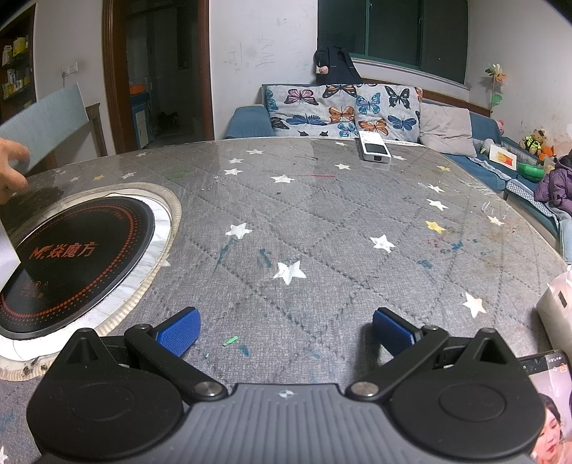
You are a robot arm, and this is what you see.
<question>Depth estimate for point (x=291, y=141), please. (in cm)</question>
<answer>46.6 centimeters</answer>
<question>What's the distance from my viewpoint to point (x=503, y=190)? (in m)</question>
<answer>1.440 meters</answer>
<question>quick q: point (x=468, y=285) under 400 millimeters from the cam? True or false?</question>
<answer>True</answer>
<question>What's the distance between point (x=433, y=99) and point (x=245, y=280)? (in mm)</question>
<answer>2642 millimeters</answer>
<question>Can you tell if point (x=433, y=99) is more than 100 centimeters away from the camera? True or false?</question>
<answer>True</answer>
